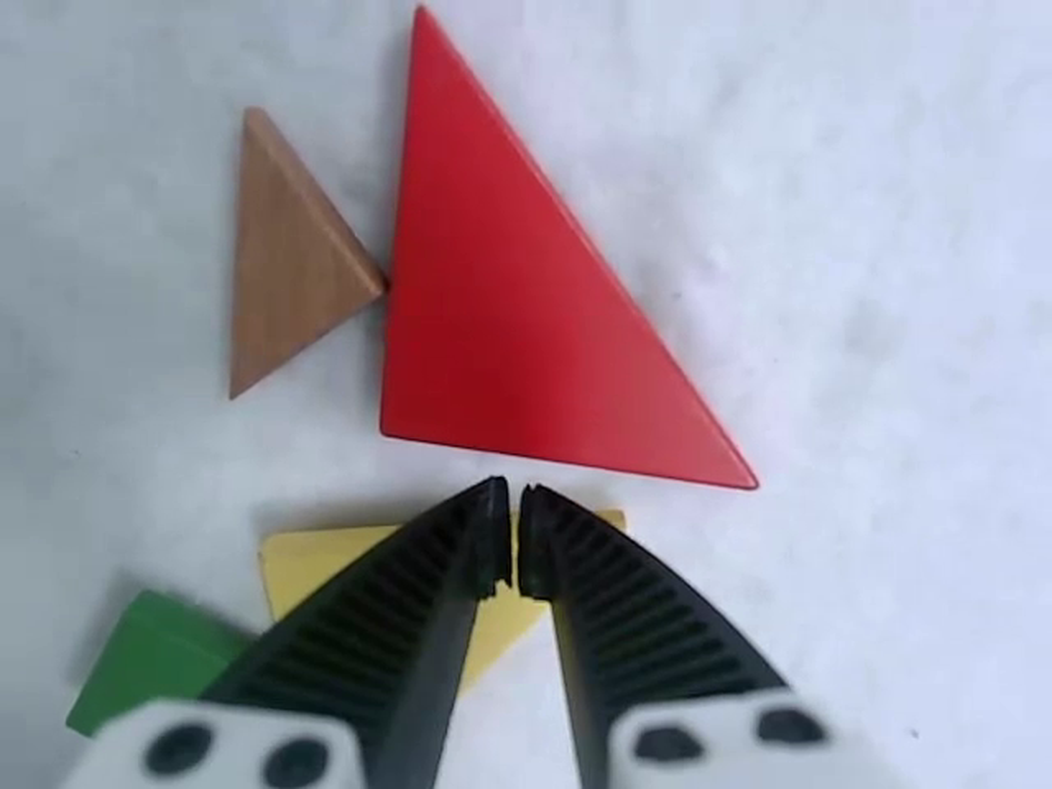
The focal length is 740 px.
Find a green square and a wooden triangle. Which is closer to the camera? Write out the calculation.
Green square: pixel (140, 659), depth ≈ 14.0 cm
Wooden triangle: pixel (288, 265), depth ≈ 11.6 cm
Comparison: 11.6 < 14.0
Closer to the camera: wooden triangle
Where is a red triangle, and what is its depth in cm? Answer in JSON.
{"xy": [512, 329], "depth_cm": 11.9}
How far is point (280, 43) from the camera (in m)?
0.113
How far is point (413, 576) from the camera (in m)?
0.103
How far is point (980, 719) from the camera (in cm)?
14.7
